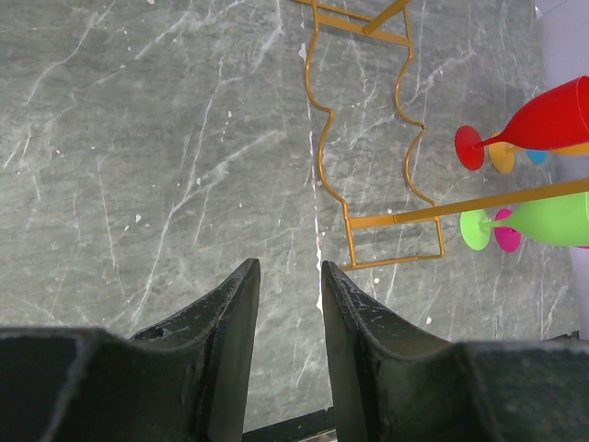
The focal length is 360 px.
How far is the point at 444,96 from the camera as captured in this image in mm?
567

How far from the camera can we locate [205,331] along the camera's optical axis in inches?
2.96

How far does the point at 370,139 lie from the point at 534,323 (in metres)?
0.445

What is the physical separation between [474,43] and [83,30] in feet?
2.011

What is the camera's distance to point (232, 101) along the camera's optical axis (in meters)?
0.384

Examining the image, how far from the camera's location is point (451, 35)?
59.8 centimetres

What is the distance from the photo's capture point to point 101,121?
319 mm

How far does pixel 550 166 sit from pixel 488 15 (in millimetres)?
317

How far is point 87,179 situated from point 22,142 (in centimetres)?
5.4

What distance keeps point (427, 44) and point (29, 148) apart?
552mm

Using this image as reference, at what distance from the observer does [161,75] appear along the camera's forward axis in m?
0.350

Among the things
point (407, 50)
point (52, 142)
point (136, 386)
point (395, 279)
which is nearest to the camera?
point (136, 386)

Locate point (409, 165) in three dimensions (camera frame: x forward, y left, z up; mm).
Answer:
(507, -163, 82)

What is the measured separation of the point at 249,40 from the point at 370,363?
0.414 metres

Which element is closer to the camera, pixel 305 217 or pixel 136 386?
pixel 136 386

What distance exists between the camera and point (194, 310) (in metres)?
0.090

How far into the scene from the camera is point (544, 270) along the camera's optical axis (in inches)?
25.66

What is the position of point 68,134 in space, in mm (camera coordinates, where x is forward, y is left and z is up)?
(305, 193, 76)

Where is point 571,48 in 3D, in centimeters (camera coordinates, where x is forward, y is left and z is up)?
(74.9, -58.6, 36.8)

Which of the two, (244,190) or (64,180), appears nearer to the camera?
(64,180)

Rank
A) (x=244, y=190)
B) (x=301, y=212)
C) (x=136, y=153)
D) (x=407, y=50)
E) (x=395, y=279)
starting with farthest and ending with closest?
(x=407, y=50)
(x=395, y=279)
(x=301, y=212)
(x=244, y=190)
(x=136, y=153)

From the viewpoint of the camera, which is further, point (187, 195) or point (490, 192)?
point (490, 192)

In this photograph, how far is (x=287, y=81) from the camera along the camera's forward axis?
42.3 centimetres
